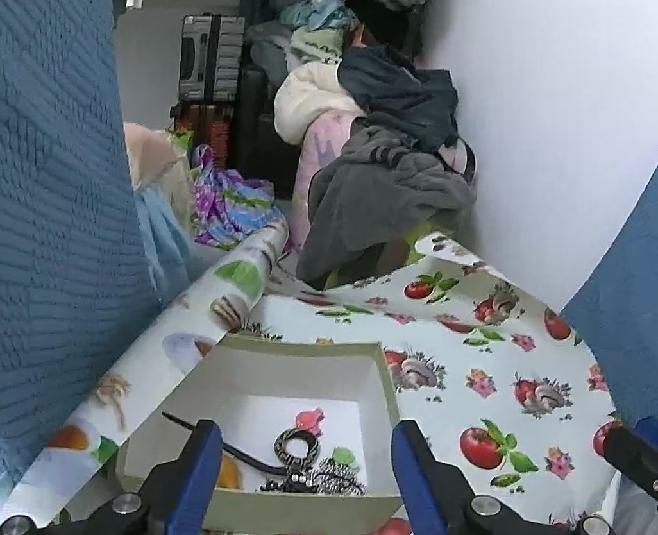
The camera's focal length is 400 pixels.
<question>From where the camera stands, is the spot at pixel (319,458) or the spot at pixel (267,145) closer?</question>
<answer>spot at pixel (319,458)</answer>
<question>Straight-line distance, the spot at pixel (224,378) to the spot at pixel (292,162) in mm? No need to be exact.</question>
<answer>1305</answer>
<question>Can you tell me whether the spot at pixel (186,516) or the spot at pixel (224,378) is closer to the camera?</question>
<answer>spot at pixel (186,516)</answer>
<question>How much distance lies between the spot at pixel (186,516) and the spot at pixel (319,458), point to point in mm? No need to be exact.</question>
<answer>361</answer>
